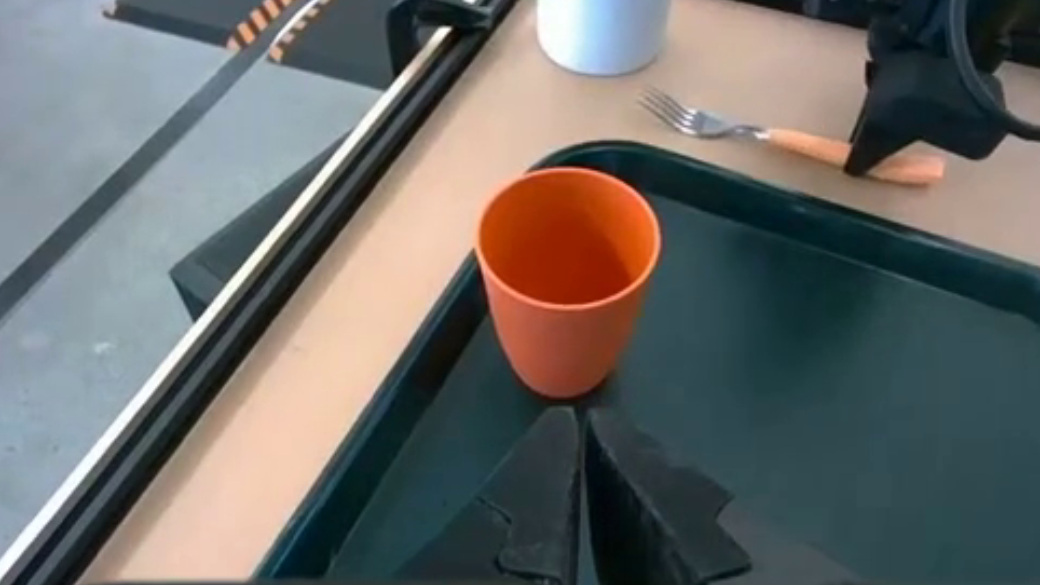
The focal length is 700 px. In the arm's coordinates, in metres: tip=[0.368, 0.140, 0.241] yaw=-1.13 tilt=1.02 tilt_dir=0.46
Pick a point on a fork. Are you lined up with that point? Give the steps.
Fork: pixel (907, 169)
Going straight down, the gripper lands: below the image
Offset right in the image ≈ 0.237 m
Offset up in the image ≈ 0.305 m
Image right, in the arm's axes = (cos(yaw), sin(yaw)) = (cos(-1.13), sin(-1.13)) = (0.427, -0.904)
Image up, in the arm's axes = (-sin(yaw), cos(yaw)) = (0.904, 0.427)
Move = offset right × image right + offset up × image up = 0.237 × (0.427, -0.904) + 0.305 × (0.904, 0.427) = (0.377, -0.084) m
New position = tip + move = (0.368, 0.140) + (0.377, -0.084) = (0.745, 0.056) m
Length of the move = √(0.377² + (-0.084)²) = 0.386 m
Lined up (within 0.02 m)? 0.386 ≥ 0.02, so no
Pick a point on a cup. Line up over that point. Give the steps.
Cup: pixel (566, 225)
Going straight down, the gripper lands: below the image
Offset right in the image ≈ 0.008 m
Offset up in the image ≈ 0.192 m
Image right, in the arm's axes = (cos(yaw), sin(yaw)) = (cos(-1.13), sin(-1.13)) = (0.427, -0.904)
Image up, in the arm's axes = (-sin(yaw), cos(yaw)) = (0.904, 0.427)
Move = offset right × image right + offset up × image up = 0.008 × (0.427, -0.904) + 0.192 × (0.904, 0.427) = (0.177, 0.075) m
New position = tip + move = (0.368, 0.140) + (0.177, 0.075) = (0.545, 0.215) m
Length of the move = √(0.177² + 0.075²) = 0.192 m
Lined up before moving (within 0.02 m)? 0.192 ≥ 0.02, so no
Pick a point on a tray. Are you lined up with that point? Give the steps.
Tray: pixel (911, 393)
Going straight down, the gripper lands: below the image
Offset right in the image ≈ 0.193 m
Offset up in the image ≈ 0.148 m
Image right, in the arm's axes = (cos(yaw), sin(yaw)) = (cos(-1.13), sin(-1.13)) = (0.427, -0.904)
Image up, in the arm's axes = (-sin(yaw), cos(yaw)) = (0.904, 0.427)
Move = offset right × image right + offset up × image up = 0.193 × (0.427, -0.904) + 0.148 × (0.904, 0.427) = (0.216, -0.111) m
New position = tip + move = (0.368, 0.140) + (0.216, -0.111) = (0.584, 0.029) m
Length of the move = √(0.216² + (-0.111)²) = 0.243 m
Lined up (within 0.02 m)? 0.243 ≥ 0.02, so no
